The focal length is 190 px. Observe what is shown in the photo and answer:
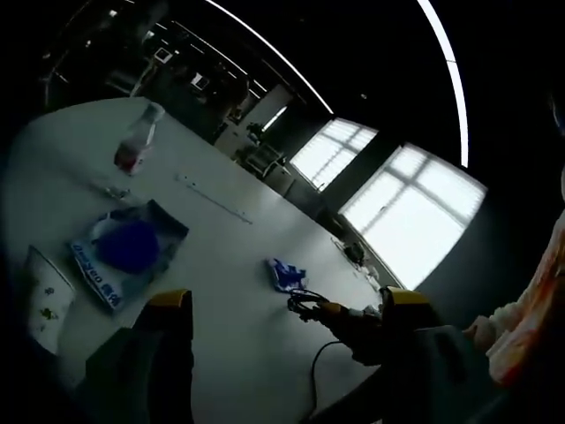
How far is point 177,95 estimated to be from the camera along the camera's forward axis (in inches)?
32.27

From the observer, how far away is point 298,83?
4.448 meters

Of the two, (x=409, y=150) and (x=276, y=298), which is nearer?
(x=276, y=298)

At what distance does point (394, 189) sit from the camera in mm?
2546

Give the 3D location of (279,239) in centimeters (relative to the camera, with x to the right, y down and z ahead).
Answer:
(-3.1, 11.2, 68.3)

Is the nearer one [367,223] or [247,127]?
[367,223]

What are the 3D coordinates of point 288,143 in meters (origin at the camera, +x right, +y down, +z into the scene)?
(0.011, -1.987, 5.375)

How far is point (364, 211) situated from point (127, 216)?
2931 millimetres

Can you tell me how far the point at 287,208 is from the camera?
1.176m

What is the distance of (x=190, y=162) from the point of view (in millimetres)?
583

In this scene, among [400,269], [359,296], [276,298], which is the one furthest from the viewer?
[400,269]

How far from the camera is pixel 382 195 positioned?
8.712 feet

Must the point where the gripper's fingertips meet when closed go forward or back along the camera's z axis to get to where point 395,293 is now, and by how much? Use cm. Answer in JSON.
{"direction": "back", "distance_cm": 3.7}

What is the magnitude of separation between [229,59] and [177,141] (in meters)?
5.473

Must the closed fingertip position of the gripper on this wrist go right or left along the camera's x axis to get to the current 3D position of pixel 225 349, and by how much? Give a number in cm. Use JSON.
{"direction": "left", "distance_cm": 8.6}

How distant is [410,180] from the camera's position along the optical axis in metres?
2.386

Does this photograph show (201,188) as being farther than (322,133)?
No

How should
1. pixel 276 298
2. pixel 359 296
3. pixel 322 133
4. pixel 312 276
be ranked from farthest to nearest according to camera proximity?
pixel 322 133, pixel 359 296, pixel 312 276, pixel 276 298

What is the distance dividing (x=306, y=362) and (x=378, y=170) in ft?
10.323

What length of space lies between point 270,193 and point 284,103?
524.9 centimetres

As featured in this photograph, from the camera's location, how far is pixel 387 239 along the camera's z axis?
226.6 centimetres

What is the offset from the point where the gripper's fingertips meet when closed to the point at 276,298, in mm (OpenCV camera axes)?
(-23, 152, 267)

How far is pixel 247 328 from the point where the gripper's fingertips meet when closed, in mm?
213

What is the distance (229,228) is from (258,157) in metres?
3.074

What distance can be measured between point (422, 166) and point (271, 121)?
451.5 centimetres

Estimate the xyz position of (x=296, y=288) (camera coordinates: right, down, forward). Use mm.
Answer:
(23, 216, 477)

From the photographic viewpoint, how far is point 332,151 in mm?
3938
